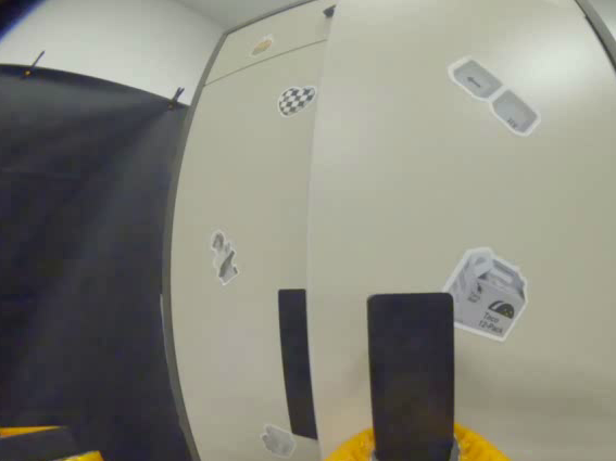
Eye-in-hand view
what's the gap in depth from the surface at [285, 450] to the surface at [130, 242]
78.8 cm
Tell me how far into the scene the surface at [209, 306] sits, measured from the camera.
38.1 cm
Distance from camera: which is greater, the surface at [288, 212] or the surface at [159, 199]?
The surface at [159, 199]
Would you say the surface at [226, 231] lies more than 20 cm from where the camera is?
Yes
Could you estimate how far the surface at [209, 346] is from the camera?
37.3 cm
how far away is the surface at [130, 242] from the surface at [159, 199]
19.9 cm
Could you work out the distance between the surface at [285, 450] and the surface at [209, 306]?
19.6 cm
